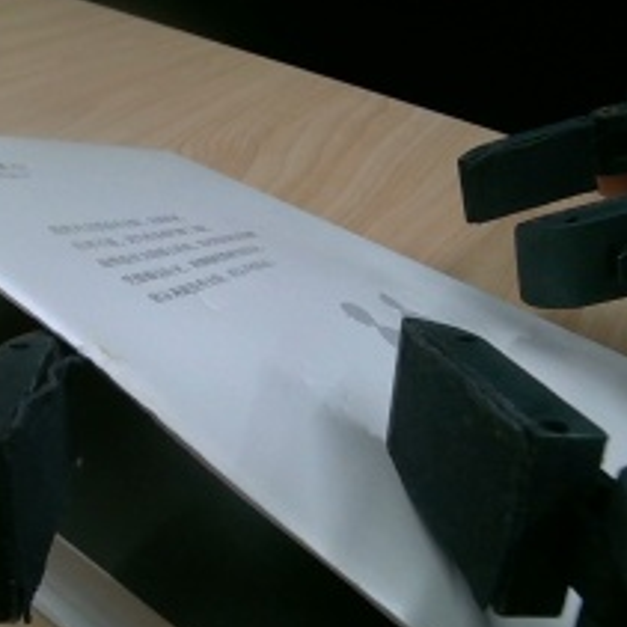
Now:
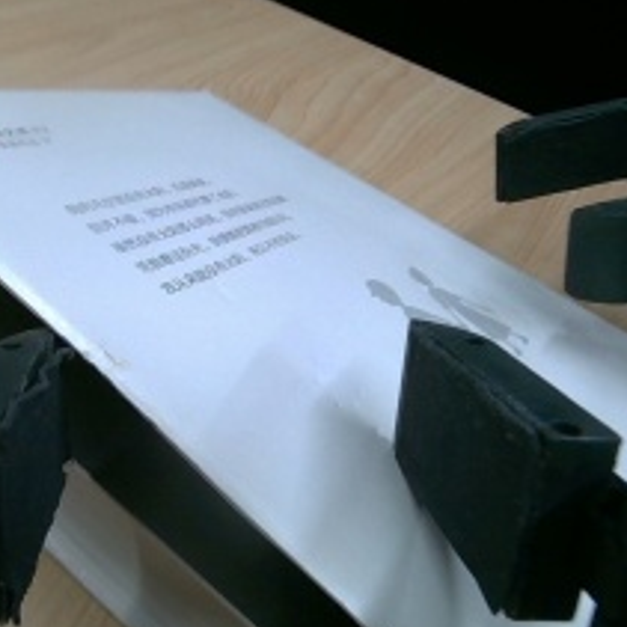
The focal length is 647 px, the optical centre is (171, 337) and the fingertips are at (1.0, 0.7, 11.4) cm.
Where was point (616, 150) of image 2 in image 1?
[575, 166]
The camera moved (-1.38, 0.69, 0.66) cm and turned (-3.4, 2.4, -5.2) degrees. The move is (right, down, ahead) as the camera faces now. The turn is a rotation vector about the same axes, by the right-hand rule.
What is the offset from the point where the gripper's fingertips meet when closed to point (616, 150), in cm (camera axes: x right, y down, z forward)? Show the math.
Same point in image 1: (575, 166)
Lens distortion: small
Corrected for the turn = (575, 166) rotated by (3.4, -2.4, 5.2) degrees = (559, 165)
Shift in x = 559 - 616 = -57 px
Pixels from centre = 559 - 171 = 388 px
Depth = (focal length * move right - pixels from centre * move ahead) / shift = (647 * (-1.38) - 388 * 0.66) / (-57) = (-892.86 - 256.08) / (-57) = -1148.94 / (-57) = 20.2 cm
Right of the camera: about 14.1 cm
Down from the camera: about -5.9 cm
From the fingertips = (right, down, depth) - fingertips = (14.1, -5.9, 20.2) - (1.0, 0.7, 11.4) = (13.1, -6.6, 8.8) cm
Would closing now pinch that exact spot? no
